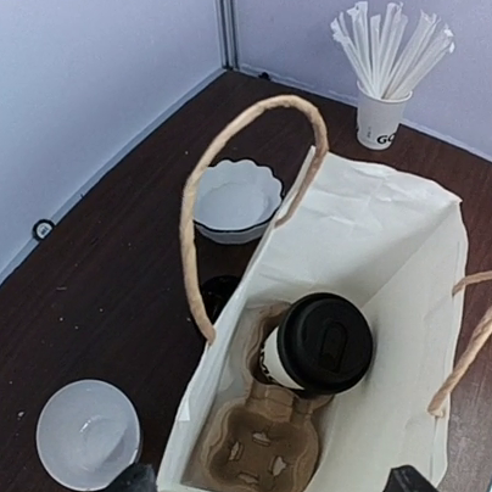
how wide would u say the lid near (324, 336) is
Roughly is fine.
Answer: 82 mm.
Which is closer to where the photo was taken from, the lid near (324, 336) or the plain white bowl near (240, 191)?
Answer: The lid.
